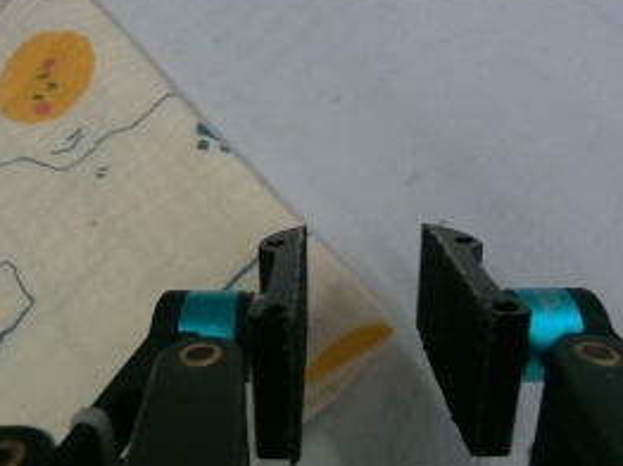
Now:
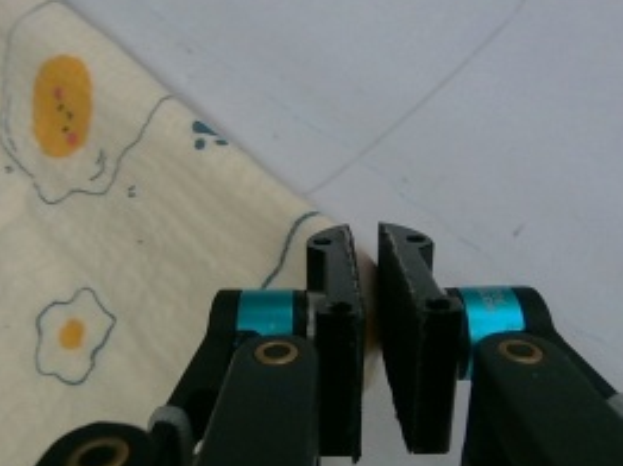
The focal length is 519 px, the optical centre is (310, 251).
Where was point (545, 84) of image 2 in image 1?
out of view
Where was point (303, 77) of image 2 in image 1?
out of view
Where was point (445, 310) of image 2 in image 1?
on the gripper
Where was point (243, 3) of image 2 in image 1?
out of view
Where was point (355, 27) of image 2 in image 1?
out of view
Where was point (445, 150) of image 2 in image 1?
out of view
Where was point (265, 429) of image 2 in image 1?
on the gripper
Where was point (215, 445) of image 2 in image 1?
on the gripper
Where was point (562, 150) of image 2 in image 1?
out of view
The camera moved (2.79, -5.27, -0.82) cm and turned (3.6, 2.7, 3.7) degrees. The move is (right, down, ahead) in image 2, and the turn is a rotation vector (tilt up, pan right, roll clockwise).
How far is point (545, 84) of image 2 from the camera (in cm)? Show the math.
Match in image 1: out of view, so can't triangulate
Depth ~ 17.3 cm
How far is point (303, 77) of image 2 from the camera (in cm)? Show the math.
Match in image 1: out of view, so can't triangulate
Depth ~ 19.5 cm
